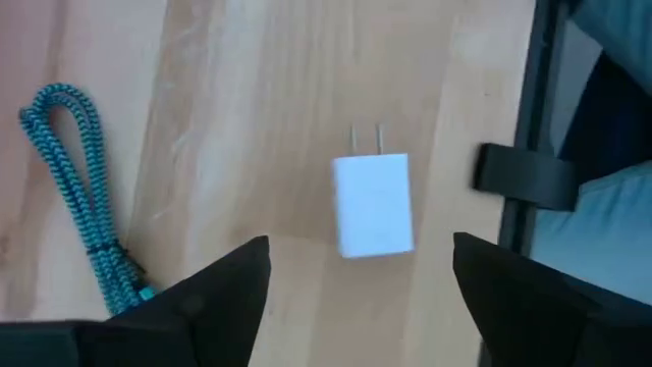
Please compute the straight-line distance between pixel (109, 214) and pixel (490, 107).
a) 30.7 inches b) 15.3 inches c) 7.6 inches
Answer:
c
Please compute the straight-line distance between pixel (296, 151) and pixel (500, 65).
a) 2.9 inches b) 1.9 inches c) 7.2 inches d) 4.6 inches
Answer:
d
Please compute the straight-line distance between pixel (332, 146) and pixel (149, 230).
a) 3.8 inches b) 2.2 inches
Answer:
a
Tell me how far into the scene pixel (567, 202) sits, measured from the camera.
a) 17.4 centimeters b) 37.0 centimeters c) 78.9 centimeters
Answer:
a
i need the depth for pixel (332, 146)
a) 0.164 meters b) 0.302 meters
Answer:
a
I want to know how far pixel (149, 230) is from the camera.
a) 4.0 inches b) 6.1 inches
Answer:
b
